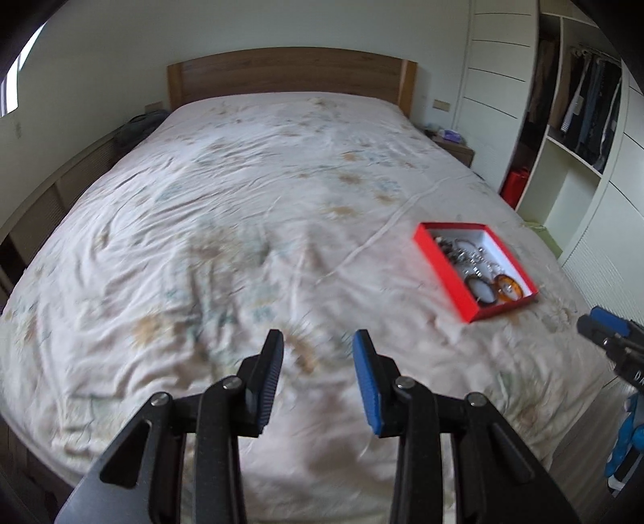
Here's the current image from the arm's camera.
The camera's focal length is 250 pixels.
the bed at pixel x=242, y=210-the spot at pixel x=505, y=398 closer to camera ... spot at pixel x=505, y=398
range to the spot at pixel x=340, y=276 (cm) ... 38.3
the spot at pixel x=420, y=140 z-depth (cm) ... 104.1
